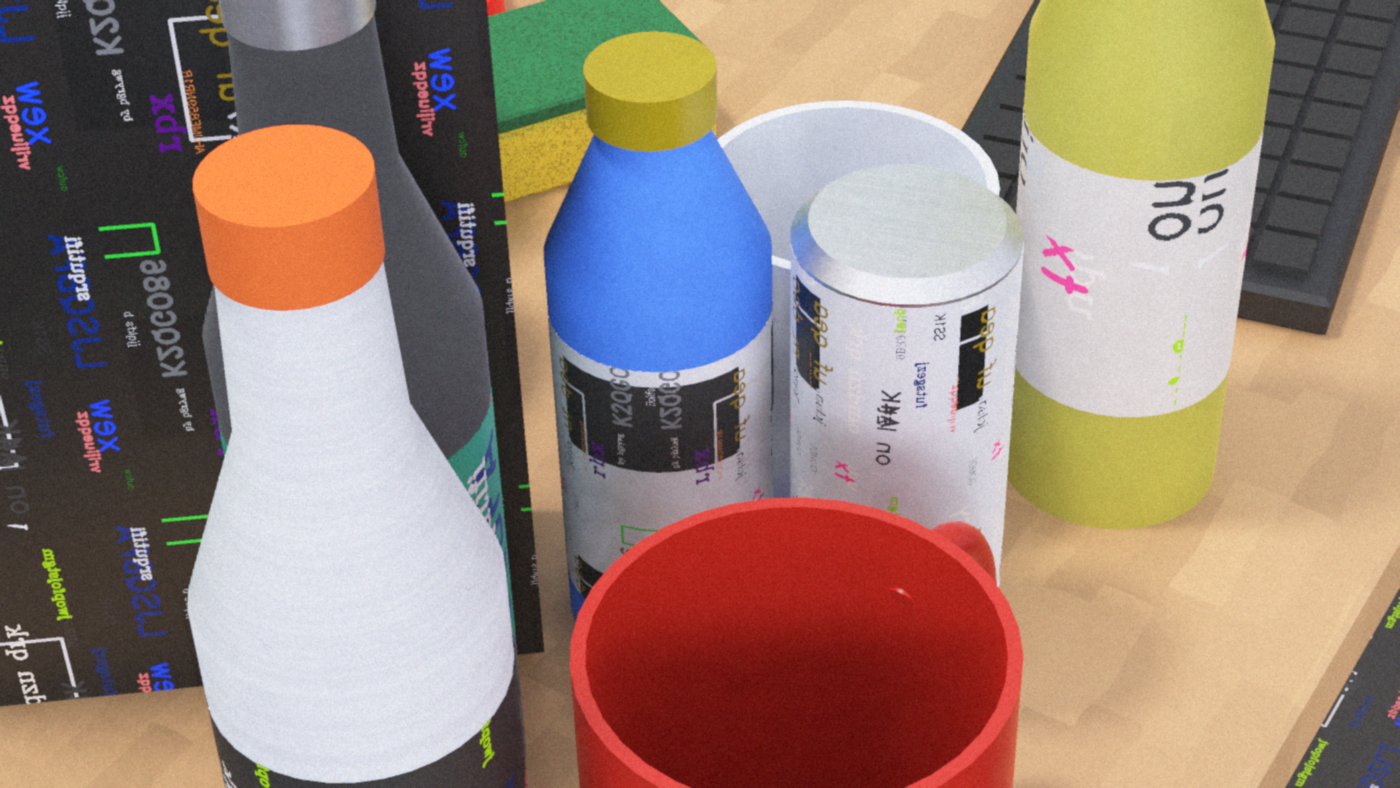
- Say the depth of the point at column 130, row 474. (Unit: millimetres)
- The camera is separated from the point at column 130, row 474 by 597 millimeters.
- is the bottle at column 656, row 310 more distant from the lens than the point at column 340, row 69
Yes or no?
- yes
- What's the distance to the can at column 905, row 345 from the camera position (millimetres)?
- From where the picture was taken, the can at column 905, row 345 is about 557 millimeters away.
